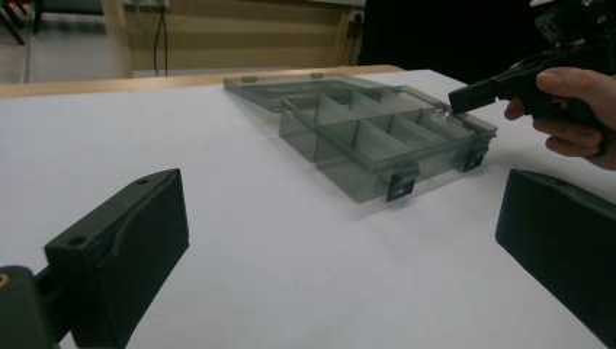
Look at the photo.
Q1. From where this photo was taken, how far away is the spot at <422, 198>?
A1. around 11 inches

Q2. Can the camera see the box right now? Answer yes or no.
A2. yes

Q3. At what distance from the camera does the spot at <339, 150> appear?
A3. around 10 inches

